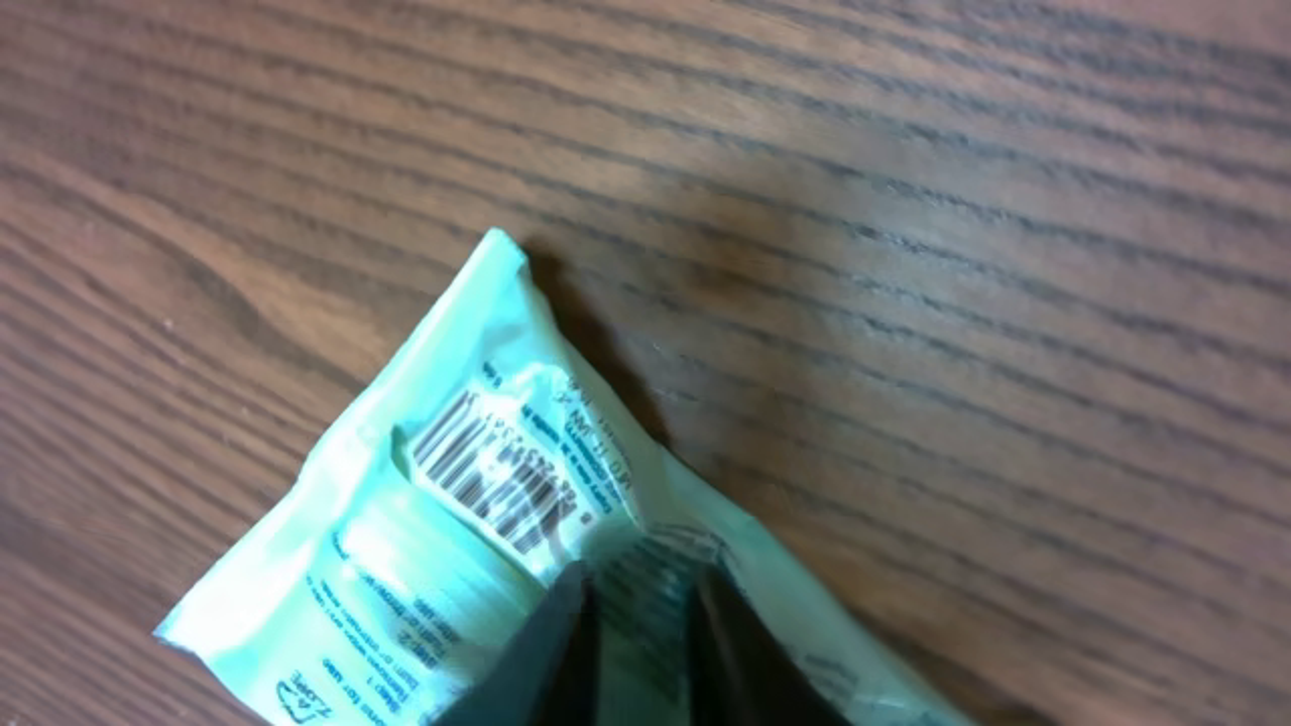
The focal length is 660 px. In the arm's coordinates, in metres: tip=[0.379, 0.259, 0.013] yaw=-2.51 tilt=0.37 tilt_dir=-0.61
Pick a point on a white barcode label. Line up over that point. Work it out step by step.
White barcode label: pixel (477, 456)
Spot straight below the gripper: (638, 600)
Error right in the image ≈ -0.024 m
Error up in the image ≈ 0.020 m
Image right, in the arm's axes = (cos(yaw), sin(yaw)) = (cos(-2.51), sin(-2.51)) = (-0.807, -0.590)
Image up, in the arm's axes = (-sin(yaw), cos(yaw)) = (0.590, -0.807)
Move = error right × image right + error up × image up = -0.024 × (-0.807, -0.590) + 0.020 × (0.590, -0.807) = (0.031, -0.002) m
Target = tip + move = (0.379, 0.259) + (0.031, -0.002) = (0.410, 0.257) m
Length of the move = √(0.031² + (-0.002)²) = 0.031 m
Lined up before the move (within 0.02 m)? 0.031 ≥ 0.02, so no
